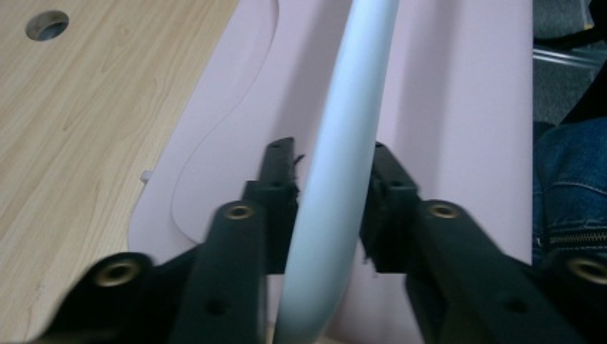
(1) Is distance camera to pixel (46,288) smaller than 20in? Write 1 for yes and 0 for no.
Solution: 1
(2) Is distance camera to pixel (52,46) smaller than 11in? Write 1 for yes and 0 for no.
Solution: 0
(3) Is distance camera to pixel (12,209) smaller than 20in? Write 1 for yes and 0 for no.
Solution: 1
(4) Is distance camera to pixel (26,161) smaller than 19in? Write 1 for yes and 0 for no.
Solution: 1
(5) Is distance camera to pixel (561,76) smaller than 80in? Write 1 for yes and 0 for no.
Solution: 1
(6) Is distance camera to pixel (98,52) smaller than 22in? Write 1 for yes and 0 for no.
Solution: 1
